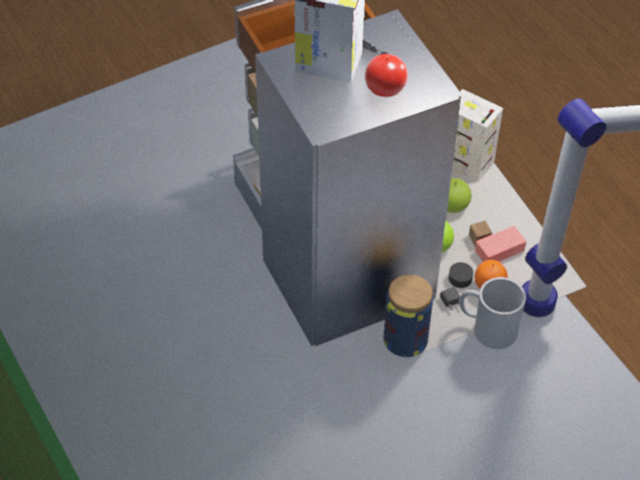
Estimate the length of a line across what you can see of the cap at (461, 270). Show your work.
Real size ≈ 5.0 cm
Opposite edges: (461, 262), (461, 287)
Size in pixels = 287 - 262 = 25 px
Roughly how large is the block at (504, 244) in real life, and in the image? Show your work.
Real size ≈ 9.4 cm
Opposite edges: (478, 255), (522, 237)
Size in pixels = √((522 - 478)² + (255 - 237)²) = 48 px
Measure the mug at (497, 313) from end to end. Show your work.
Real size ≈ 12.3 cm
Opposite edges: (485, 284), (511, 343)
Size in pixels = √((511 - 485)² + (343 - 284)²) = 64 px
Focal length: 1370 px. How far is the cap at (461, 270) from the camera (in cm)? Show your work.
Depth = focal length · real size / size in pixels = 1370 · 5.0 / 25 = 274.0 cm
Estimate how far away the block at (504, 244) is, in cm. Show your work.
Depth = focal length · real size / size in pixels = 1370 · 9.4 / 48 = 268.3 cm
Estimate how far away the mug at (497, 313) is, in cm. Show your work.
Depth = focal length · real size / size in pixels = 1370 · 12.3 / 64 = 263.3 cm
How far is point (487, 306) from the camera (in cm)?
244.6
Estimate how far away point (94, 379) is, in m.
2.475
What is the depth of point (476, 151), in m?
2.720
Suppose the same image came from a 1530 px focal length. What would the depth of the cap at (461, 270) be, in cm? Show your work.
Depth = focal length · real size / size in pixels = 1530 · 5.0 / 25 = 306.0 cm
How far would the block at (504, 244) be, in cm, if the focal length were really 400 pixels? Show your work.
Depth = focal length · real size / size in pixels = 400 · 9.4 / 48 = 78.3 cm
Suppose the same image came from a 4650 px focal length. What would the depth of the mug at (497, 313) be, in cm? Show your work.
Depth = focal length · real size / size in pixels = 4650 · 12.3 / 64 = 893.7 cm
